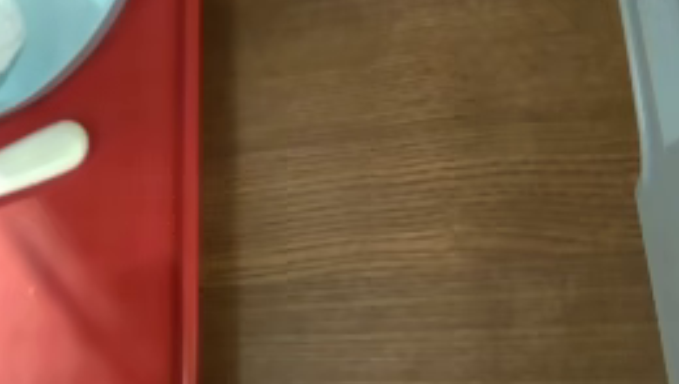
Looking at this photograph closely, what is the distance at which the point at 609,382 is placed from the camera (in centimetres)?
29.1

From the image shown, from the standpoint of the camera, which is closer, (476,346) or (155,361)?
(476,346)

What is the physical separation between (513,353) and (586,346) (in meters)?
0.024

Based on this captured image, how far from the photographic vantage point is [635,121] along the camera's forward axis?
0.304m

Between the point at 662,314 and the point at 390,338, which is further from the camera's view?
the point at 390,338

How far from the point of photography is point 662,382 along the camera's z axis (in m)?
0.288

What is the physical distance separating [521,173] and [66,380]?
0.633 ft

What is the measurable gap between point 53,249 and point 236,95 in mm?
100

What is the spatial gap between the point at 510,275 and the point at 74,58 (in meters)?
0.193

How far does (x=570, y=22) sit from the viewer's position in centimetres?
31.6

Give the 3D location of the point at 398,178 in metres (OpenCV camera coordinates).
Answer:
(0.021, -0.005, 0.321)

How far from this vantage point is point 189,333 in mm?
318

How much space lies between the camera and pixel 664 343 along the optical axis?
28.8cm

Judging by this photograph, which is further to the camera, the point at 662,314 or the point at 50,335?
the point at 50,335

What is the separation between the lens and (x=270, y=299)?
1.063 feet

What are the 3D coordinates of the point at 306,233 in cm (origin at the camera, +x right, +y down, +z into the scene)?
(-1.3, 1.5, 32.5)

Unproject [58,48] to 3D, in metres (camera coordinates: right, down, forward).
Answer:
(-0.123, -0.063, 0.358)

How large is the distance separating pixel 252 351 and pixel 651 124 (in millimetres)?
162

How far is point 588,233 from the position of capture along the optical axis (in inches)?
11.86

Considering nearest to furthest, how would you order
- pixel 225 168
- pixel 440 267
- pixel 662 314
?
1. pixel 662 314
2. pixel 440 267
3. pixel 225 168

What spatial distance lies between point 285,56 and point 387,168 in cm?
6.3

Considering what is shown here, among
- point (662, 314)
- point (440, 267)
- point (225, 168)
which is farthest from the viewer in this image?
point (225, 168)

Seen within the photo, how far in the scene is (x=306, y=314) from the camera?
320 mm
